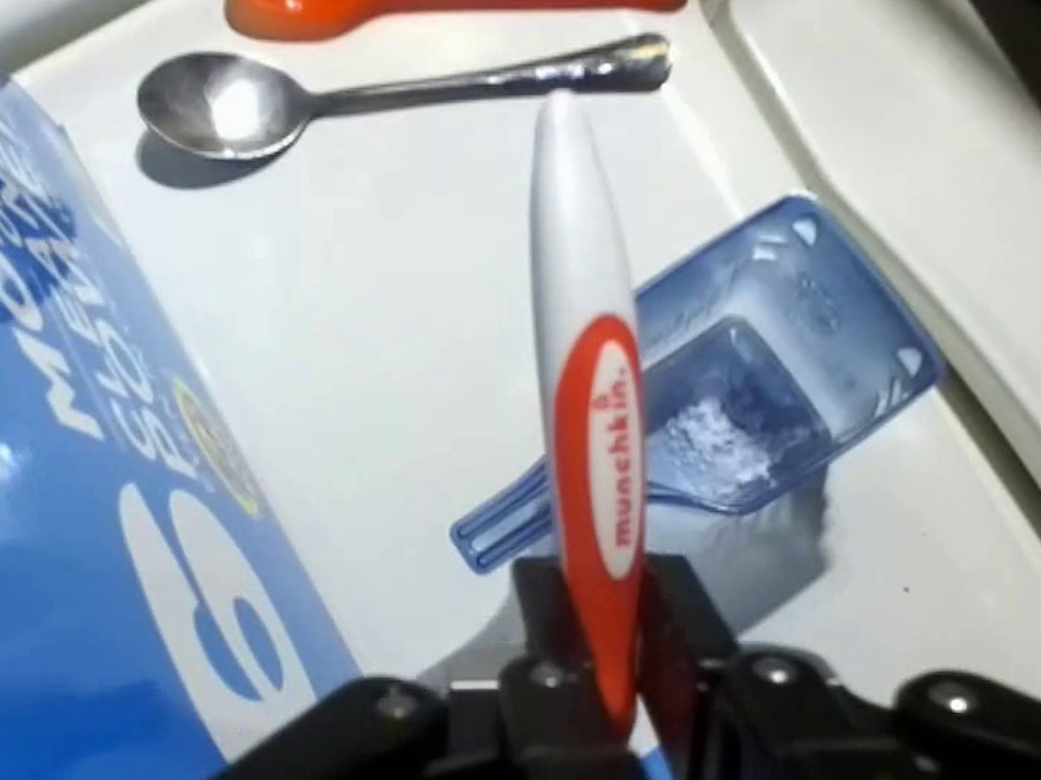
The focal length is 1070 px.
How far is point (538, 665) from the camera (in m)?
0.13
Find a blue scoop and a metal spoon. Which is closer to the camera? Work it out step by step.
Blue scoop: pixel (785, 344), depth ≈ 32.8 cm
Metal spoon: pixel (224, 106), depth ≈ 37.1 cm
Compare the depths: 32.8 < 37.1
Closer to the camera: blue scoop
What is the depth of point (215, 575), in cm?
23.9
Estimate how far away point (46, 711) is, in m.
0.14
